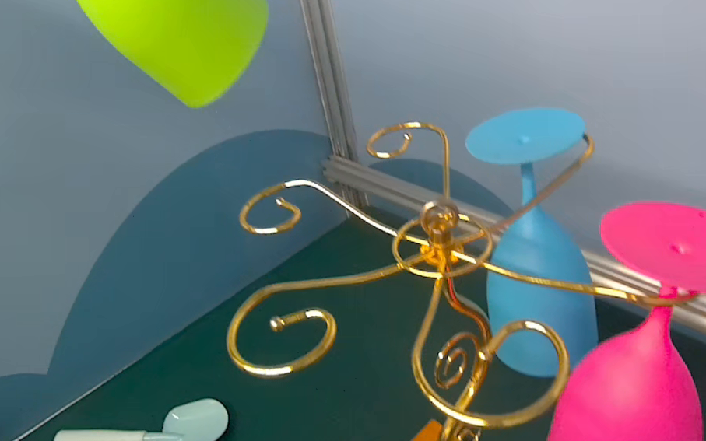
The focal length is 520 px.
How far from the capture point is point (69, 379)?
0.796 meters

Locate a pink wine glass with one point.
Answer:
(623,436)

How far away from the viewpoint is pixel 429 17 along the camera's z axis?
0.720m

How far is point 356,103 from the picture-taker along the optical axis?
918 mm

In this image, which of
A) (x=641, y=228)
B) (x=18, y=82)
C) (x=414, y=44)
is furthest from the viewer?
(x=414, y=44)

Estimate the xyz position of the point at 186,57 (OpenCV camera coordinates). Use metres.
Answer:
(-0.091, -0.084, 0.304)

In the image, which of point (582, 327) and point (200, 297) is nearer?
point (582, 327)

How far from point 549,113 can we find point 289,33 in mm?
612

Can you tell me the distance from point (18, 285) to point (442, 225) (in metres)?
0.655

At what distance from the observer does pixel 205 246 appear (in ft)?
2.882

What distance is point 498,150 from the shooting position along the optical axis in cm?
33.1

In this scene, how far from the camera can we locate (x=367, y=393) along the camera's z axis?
2.091ft

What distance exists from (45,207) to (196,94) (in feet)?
1.664

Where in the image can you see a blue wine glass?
[533,297]

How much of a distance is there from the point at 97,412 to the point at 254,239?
1.135 feet

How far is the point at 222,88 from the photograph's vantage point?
320 mm

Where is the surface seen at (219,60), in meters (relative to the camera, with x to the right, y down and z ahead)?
(-0.074, -0.085, 0.310)

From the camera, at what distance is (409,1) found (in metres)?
0.737

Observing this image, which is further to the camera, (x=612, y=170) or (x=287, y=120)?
(x=287, y=120)
